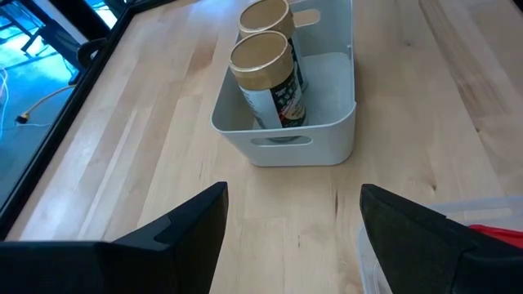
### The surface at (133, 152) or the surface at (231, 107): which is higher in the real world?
It's the surface at (231, 107).

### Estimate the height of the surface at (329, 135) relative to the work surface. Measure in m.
Its height is 0.062 m.

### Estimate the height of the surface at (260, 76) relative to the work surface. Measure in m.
It's 0.106 m up.

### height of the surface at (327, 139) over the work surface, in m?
It's 0.055 m up.

